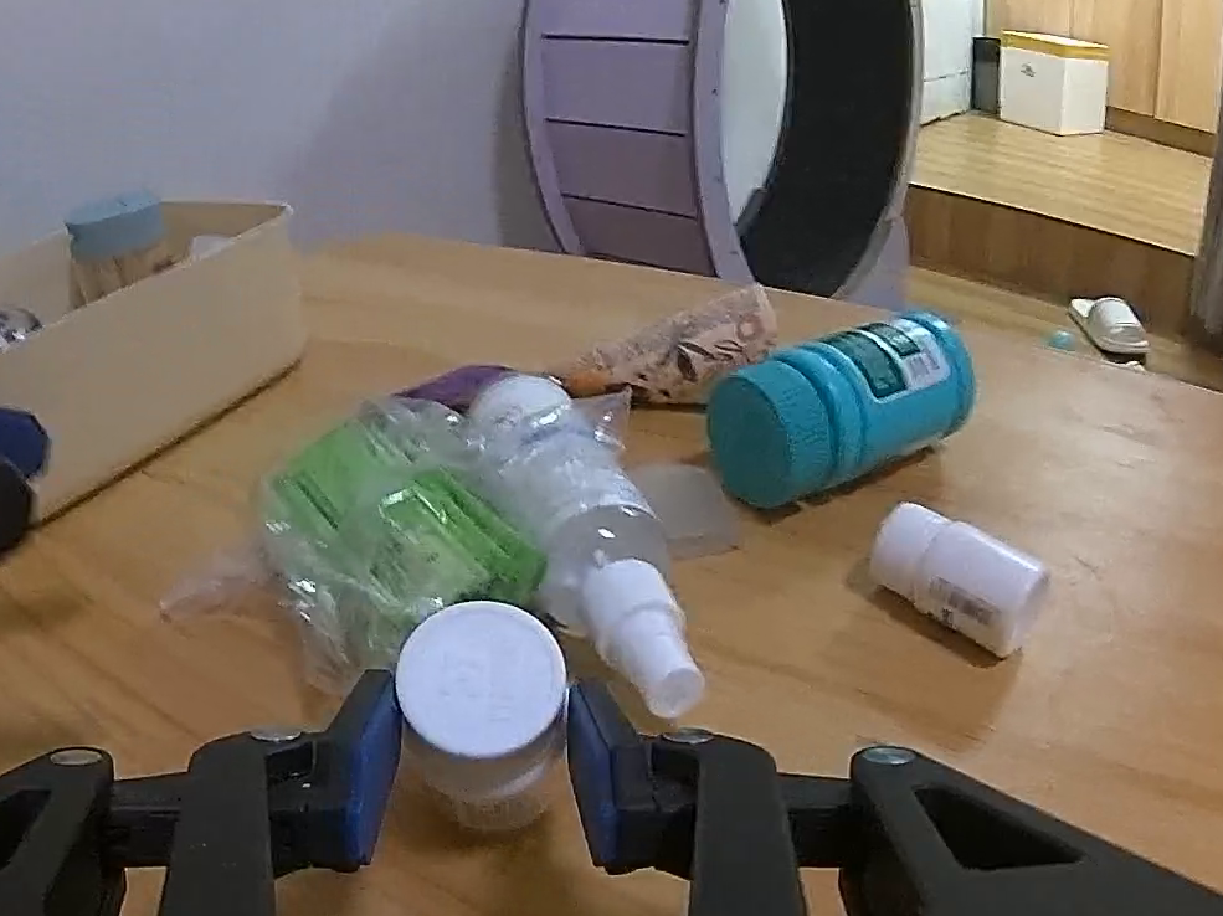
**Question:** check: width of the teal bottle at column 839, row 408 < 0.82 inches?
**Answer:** nope

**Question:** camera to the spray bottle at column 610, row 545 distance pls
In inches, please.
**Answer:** approx. 8.9 inches

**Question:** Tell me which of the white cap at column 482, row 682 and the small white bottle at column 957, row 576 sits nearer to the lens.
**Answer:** the white cap

